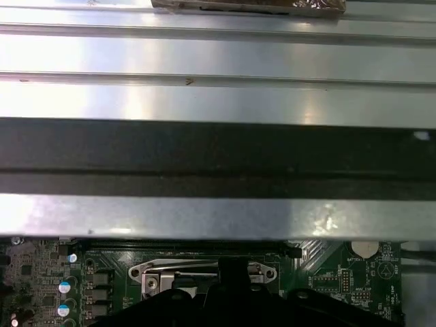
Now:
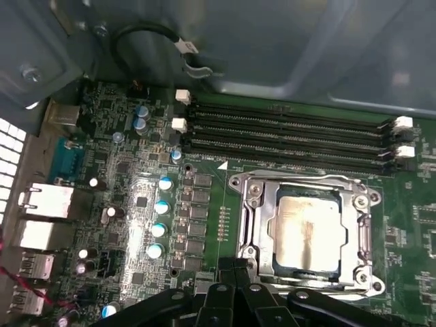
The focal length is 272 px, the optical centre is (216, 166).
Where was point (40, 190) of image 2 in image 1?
out of view
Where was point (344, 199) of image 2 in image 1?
hidden
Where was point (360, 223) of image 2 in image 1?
hidden
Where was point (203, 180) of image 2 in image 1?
[101, 280]
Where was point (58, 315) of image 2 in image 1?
out of view
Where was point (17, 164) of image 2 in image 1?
out of view
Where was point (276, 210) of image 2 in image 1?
hidden
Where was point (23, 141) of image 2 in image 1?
out of view
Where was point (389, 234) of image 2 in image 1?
hidden
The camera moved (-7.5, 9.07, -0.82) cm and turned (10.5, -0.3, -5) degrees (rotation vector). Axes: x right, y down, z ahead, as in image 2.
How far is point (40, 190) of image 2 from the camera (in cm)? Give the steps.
In image 1: out of view, so can't triangulate
Depth by eye ≈ 14.3 cm
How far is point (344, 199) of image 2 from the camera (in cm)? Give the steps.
In image 1: hidden, so can't triangulate
Depth by eye ≈ 17.2 cm
